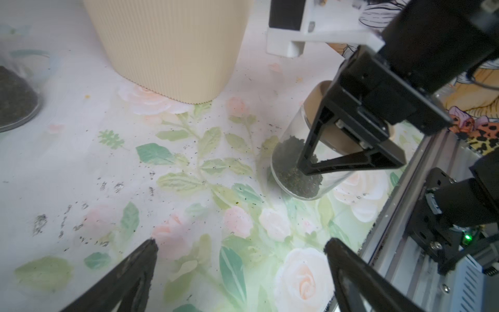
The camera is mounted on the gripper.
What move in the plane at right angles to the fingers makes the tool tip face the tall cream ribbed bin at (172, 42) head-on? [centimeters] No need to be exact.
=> left: 9cm / up: 10cm
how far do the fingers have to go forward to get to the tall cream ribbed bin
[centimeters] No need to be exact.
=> 18cm
